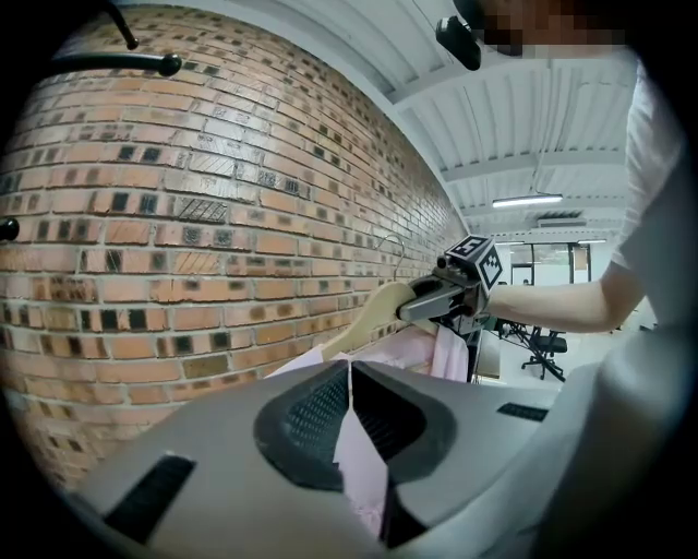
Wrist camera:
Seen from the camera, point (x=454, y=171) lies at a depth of 196 cm.
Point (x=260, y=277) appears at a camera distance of 41 cm.
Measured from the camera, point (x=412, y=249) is 106 cm away.
